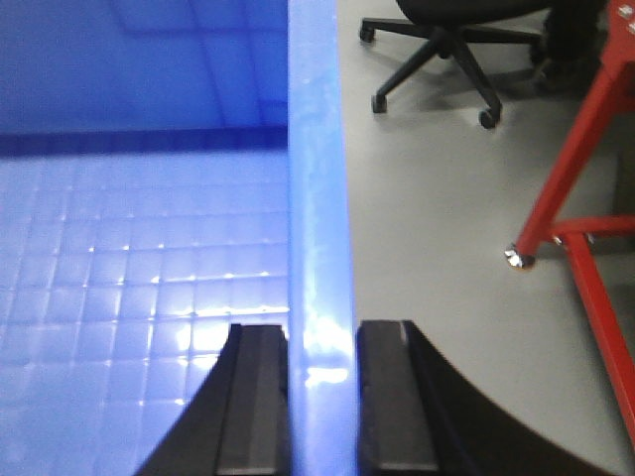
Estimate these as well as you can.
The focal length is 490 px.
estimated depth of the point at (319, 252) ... 126 millimeters.
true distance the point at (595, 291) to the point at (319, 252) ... 1248 millimeters.
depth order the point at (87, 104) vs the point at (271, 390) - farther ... The point at (87, 104).
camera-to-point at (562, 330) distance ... 1242 millimeters.
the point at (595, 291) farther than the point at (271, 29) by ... 877 millimeters.
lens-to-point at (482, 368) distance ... 1206 millimeters.
